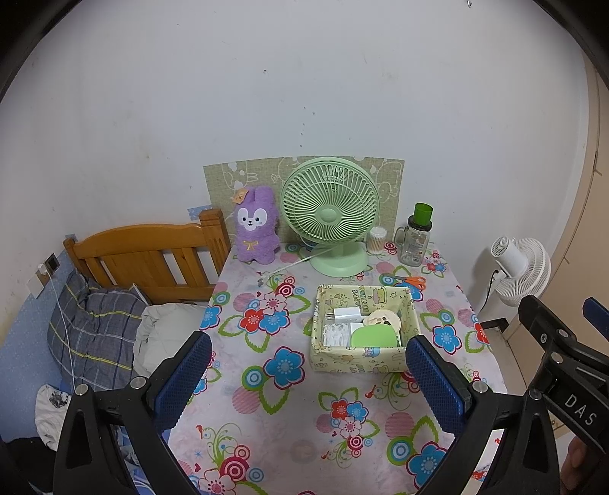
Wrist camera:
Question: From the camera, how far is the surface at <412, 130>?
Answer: around 0.539 m

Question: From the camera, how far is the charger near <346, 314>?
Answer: around 0.477 m

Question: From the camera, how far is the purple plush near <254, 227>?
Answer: around 0.640 m

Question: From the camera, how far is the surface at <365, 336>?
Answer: around 0.440 m

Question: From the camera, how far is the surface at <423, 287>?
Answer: around 0.593 m

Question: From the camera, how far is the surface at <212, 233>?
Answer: around 0.710 m

